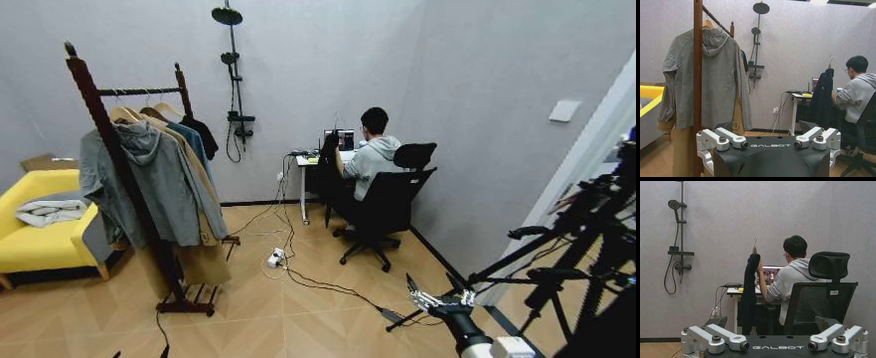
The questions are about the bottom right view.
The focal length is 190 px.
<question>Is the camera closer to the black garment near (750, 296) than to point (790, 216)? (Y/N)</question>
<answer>Y.</answer>
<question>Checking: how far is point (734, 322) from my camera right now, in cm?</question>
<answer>Approximately 210.8 centimetres.</answer>
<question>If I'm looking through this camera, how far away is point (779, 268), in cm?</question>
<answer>Approximately 215.3 centimetres.</answer>
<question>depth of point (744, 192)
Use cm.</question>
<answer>Approximately 224.8 centimetres.</answer>
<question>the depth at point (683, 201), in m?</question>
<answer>Approximately 2.197 metres.</answer>
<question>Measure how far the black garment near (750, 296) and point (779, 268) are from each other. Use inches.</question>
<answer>Approximately 35.6 inches.</answer>
